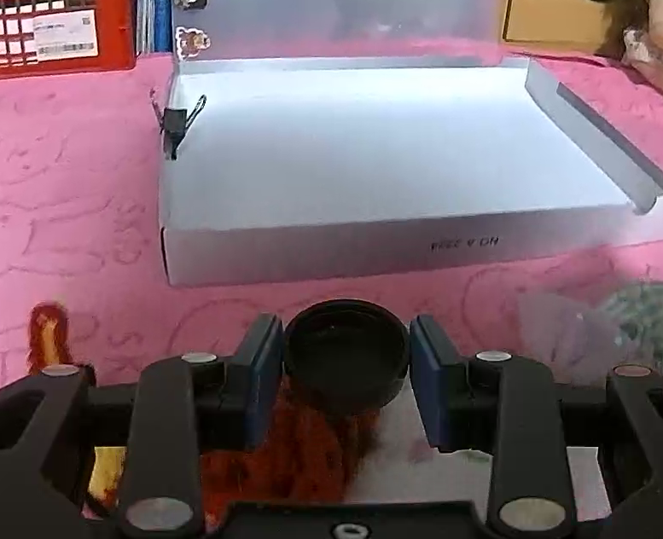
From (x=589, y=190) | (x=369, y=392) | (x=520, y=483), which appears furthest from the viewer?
(x=589, y=190)

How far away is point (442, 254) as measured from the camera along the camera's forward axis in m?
0.33

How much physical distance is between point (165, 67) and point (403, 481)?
1.534ft

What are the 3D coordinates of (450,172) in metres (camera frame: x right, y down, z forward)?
(0.079, -0.063, 0.411)

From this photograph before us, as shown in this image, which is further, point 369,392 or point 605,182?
point 605,182

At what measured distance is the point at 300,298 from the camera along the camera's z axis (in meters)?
0.31

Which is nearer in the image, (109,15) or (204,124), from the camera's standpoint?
(204,124)

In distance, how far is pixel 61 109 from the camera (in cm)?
46.6

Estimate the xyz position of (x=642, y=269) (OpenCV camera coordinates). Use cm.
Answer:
(17.9, 0.5, 33.8)

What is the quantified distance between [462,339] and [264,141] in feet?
0.69

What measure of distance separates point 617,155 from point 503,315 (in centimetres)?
18.0

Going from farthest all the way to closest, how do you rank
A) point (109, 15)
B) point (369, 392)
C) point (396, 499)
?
point (109, 15), point (396, 499), point (369, 392)

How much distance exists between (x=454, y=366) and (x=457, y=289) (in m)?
0.21

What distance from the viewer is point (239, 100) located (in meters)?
0.48

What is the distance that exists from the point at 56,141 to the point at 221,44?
0.19 m

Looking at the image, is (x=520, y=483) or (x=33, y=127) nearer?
(x=520, y=483)

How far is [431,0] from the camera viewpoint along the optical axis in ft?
1.89

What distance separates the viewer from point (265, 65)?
0.47 metres

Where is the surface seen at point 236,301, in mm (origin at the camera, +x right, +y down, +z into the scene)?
(-46, 16, 307)

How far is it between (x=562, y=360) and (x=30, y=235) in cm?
28.5

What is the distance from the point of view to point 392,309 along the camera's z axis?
0.31 metres

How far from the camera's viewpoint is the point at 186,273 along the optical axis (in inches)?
12.07

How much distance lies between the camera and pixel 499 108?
1.615 feet
